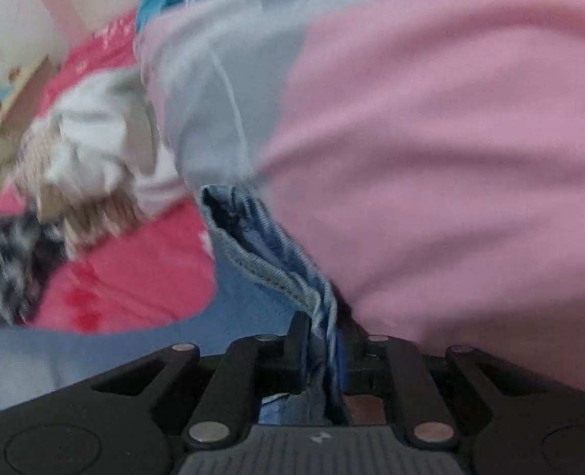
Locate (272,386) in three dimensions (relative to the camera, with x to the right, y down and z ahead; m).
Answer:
(-0.005, 0.038, 0.092)

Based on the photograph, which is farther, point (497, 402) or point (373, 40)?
point (373, 40)

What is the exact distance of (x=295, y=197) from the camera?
15.0 cm

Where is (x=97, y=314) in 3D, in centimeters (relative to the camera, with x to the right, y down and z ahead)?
(-25.6, 9.8, 44.7)

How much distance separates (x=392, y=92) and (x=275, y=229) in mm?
74

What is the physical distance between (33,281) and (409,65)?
57.7cm

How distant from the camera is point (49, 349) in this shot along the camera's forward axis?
0.442 m

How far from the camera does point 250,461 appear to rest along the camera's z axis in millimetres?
52

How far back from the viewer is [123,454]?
5.0 cm

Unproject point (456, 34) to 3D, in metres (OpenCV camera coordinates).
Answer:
(0.050, -0.065, 0.101)

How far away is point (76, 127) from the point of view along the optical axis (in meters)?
0.391

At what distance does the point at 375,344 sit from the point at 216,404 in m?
0.048

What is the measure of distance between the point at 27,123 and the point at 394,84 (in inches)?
57.50

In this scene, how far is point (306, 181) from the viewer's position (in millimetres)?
144

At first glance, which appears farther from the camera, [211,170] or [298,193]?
[211,170]

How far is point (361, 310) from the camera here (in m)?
0.132

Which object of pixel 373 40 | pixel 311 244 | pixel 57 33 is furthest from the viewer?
pixel 57 33

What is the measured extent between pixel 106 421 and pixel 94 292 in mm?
477

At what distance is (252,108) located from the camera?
16.1cm

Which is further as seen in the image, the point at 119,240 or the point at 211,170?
the point at 119,240

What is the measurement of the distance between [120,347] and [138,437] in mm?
398

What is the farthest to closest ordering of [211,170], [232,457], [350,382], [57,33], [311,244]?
[57,33] > [211,170] > [311,244] > [350,382] > [232,457]

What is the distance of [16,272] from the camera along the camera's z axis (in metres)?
0.465
